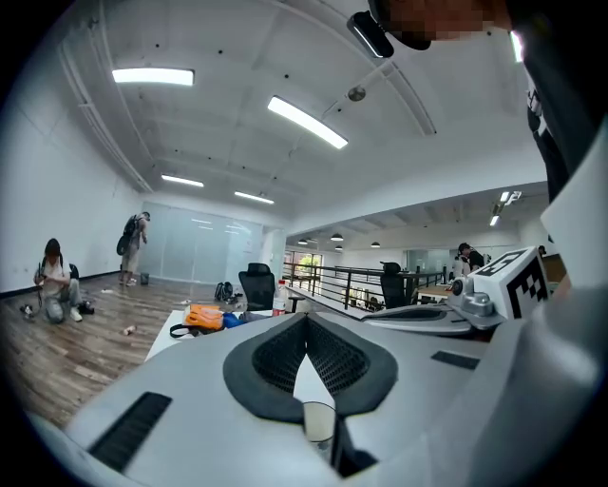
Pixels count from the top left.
(1) From where this photo was taken, how far away is the orange bag at pixel (204, 318), in m? No need to be exact.
Solution: 0.5
(2) distance camera the surface at (256, 168)
In m, please. No need to be exact.
Solution: 4.2
(3) closer to camera: the surface at (238, 188) or the surface at (240, 138)?
Solution: surface at (240, 138)
(4) Depth reading at the surface at (434, 213), in m? No need to be exact.
Solution: 4.1
(5) Depth comparison between the surface at (228, 152) and the surface at (406, 141): which is farther?
Solution: surface at (228, 152)
(6) depth from camera for the surface at (275, 255)
In m, please. No need to be exact.
Solution: 5.7
(7) How far is the surface at (238, 188) from the orange bag at pixel (204, 318), in m? No need to be exact.
Solution: 5.6
